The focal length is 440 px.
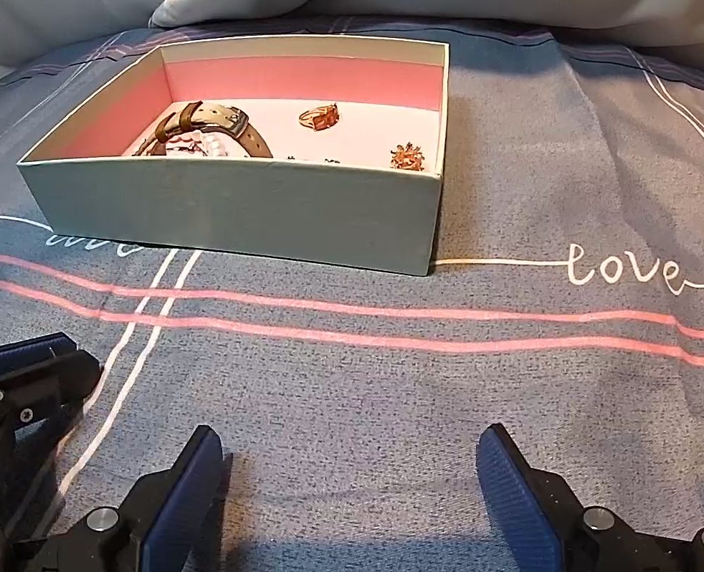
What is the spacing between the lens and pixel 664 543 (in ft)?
0.20

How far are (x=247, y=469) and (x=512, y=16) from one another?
0.42 metres

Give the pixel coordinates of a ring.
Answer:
(322, 118)

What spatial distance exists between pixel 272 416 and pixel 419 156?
0.490 feet

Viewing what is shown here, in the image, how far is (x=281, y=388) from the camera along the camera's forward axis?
0.14 meters

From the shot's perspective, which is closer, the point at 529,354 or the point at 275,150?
the point at 529,354

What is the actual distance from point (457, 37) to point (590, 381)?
32.7 centimetres

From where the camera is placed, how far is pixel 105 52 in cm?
42.4

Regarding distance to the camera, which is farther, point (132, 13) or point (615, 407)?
point (132, 13)

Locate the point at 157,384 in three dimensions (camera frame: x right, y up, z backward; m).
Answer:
(-0.069, -0.034, -0.143)

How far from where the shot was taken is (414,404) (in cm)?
13.3

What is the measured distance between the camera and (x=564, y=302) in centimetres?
15.4

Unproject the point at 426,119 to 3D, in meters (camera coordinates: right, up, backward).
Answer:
(0.046, 0.104, -0.258)

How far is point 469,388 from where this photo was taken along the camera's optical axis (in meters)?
0.14

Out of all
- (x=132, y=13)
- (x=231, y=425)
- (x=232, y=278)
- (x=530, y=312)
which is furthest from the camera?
(x=132, y=13)

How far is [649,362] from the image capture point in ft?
0.43

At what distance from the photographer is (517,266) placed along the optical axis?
17.1cm

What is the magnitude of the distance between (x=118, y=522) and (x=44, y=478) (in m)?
0.08
